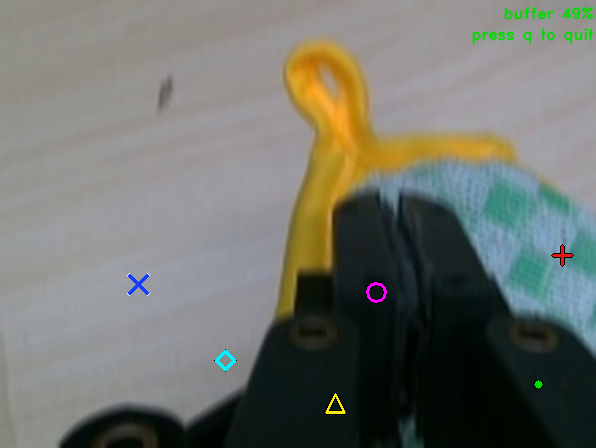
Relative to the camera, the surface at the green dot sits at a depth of 6.3cm.
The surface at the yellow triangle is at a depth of 6.1cm.
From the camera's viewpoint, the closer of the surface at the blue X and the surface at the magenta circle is the surface at the magenta circle.
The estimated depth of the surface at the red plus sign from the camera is 13.0cm.
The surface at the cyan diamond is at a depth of 20.0cm.
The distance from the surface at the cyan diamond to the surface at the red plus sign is 11.7cm.
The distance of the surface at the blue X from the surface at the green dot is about 17.3cm.
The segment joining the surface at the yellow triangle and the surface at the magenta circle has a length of 2.3cm.
